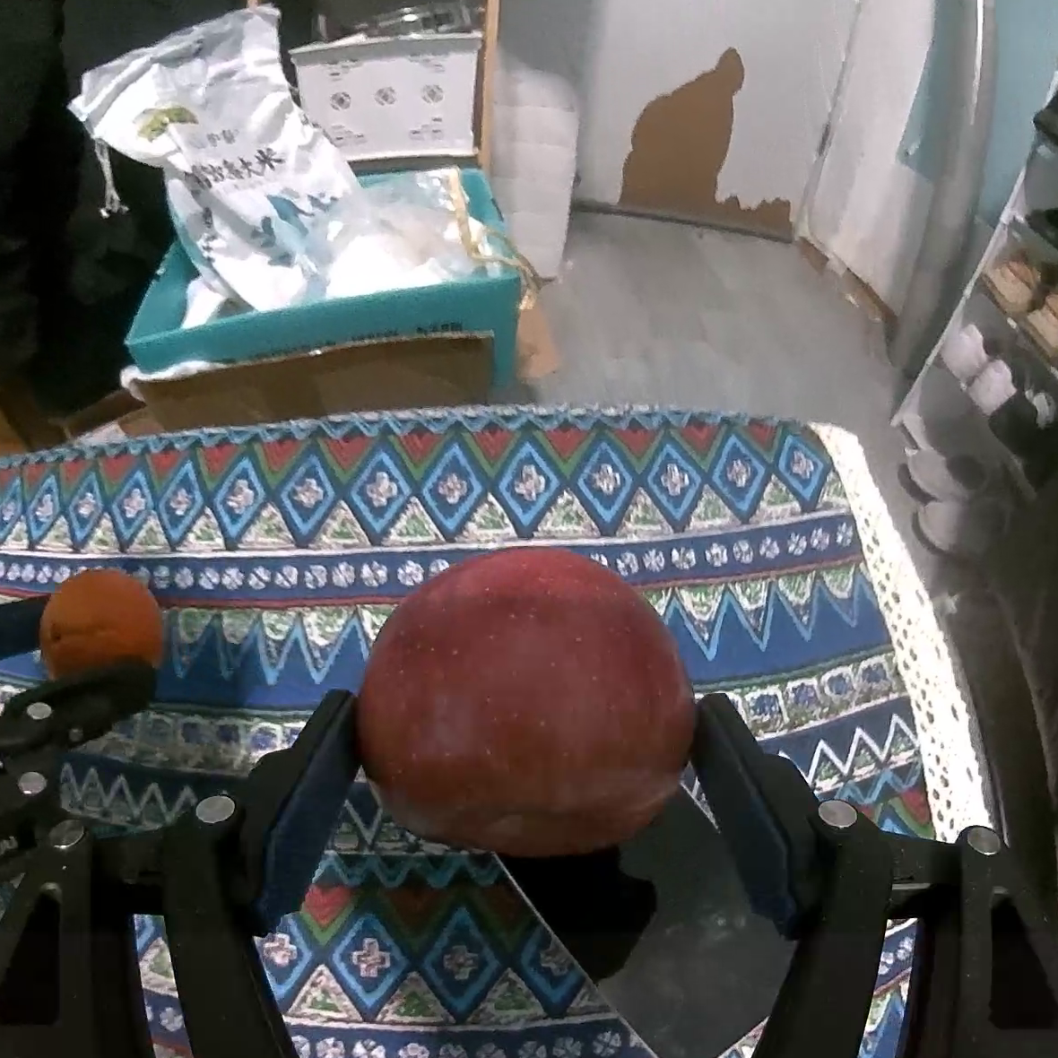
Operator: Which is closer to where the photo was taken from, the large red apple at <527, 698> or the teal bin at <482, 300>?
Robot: the large red apple
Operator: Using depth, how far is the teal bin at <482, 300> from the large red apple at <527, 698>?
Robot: approximately 40.5 cm
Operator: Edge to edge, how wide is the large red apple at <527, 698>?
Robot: approximately 6.6 cm
